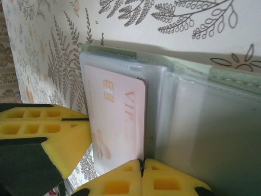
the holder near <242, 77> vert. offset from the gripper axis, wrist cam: Up 5.6 centimetres.
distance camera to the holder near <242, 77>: 5.4 centimetres.
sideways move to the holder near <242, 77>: Right 3.2 centimetres.
